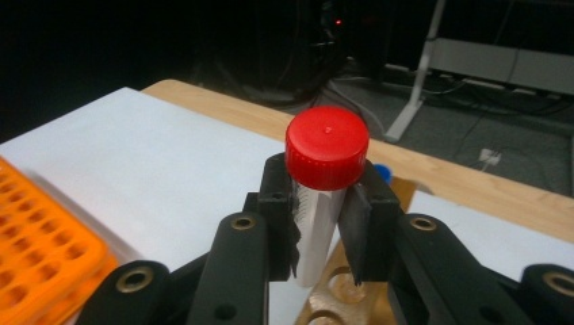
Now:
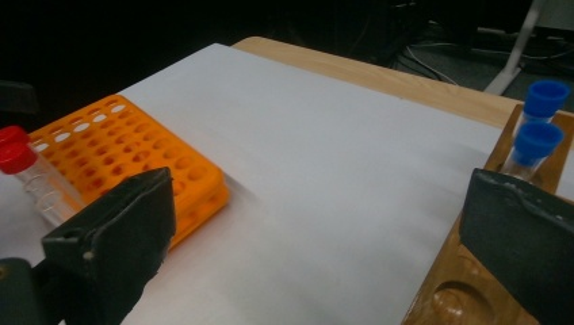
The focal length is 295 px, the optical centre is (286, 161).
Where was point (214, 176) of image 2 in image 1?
[97, 252]
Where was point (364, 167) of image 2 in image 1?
hidden
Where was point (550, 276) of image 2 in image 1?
on the gripper
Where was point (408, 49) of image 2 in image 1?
[330, 82]
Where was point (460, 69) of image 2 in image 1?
[375, 101]
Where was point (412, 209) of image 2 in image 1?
hidden
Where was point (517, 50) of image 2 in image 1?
[417, 87]
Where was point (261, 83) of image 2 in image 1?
[169, 133]
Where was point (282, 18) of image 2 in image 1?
[208, 52]
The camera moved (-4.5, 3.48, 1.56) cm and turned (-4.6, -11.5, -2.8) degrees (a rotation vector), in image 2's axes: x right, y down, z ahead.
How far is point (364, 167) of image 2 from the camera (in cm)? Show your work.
Match in image 1: hidden, so can't triangulate
Depth by eye ≈ 30.2 cm
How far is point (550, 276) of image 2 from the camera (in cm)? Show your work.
Match in image 1: it moves with the camera, so can't triangulate
Depth by eye ≈ 6.1 cm
